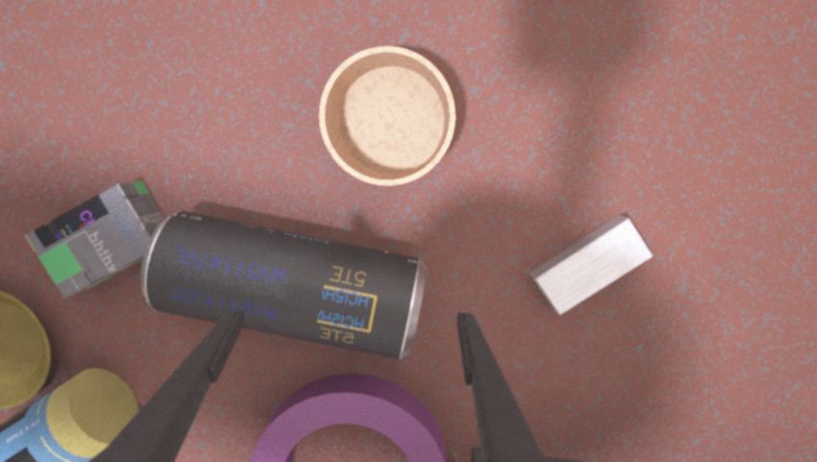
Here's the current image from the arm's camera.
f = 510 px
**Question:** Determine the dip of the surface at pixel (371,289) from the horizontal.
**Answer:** 29°

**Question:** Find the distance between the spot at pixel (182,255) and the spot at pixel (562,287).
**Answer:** 0.192 m

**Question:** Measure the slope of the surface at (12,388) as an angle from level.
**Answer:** 41°

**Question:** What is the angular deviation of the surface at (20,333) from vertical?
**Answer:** 90°

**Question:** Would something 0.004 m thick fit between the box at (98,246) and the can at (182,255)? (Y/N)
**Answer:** Y

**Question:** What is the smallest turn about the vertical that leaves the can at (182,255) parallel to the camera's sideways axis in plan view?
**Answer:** 11°

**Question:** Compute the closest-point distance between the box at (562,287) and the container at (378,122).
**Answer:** 0.083 m

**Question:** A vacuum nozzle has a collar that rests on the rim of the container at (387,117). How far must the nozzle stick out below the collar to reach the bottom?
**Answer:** 0.034 m

